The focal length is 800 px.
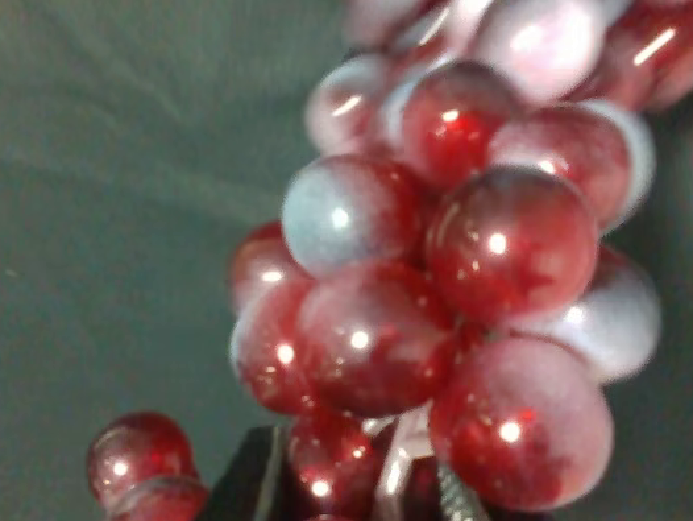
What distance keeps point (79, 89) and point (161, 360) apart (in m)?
0.087

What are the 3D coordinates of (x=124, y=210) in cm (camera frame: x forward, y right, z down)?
(23.7, -6.6, -1.5)

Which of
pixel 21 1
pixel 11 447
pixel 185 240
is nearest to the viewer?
pixel 21 1

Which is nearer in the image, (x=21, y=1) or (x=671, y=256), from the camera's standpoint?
(x=21, y=1)

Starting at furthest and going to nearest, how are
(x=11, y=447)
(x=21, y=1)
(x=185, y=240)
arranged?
(x=11, y=447) → (x=185, y=240) → (x=21, y=1)

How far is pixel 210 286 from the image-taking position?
0.809ft

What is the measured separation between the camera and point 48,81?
0.732ft

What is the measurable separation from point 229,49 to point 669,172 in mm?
131

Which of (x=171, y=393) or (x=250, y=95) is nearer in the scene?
(x=250, y=95)

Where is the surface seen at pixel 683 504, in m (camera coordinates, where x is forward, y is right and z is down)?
(0.278, 0.114, 0.083)

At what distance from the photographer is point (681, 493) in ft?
0.908

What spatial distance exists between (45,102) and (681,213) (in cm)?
18.7

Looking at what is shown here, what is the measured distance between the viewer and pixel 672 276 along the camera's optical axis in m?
0.249

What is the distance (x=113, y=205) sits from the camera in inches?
9.32

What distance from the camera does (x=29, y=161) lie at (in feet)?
0.759

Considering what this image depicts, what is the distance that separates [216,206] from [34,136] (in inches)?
2.16

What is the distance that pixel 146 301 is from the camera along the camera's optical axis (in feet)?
0.813

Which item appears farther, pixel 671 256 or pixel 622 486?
pixel 622 486

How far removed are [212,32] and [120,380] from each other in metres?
0.114

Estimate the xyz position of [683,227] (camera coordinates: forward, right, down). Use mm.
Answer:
(243, 100, -10)

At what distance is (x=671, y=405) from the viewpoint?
265 millimetres

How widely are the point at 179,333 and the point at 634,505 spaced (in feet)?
0.537

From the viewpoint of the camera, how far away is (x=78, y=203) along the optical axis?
236mm
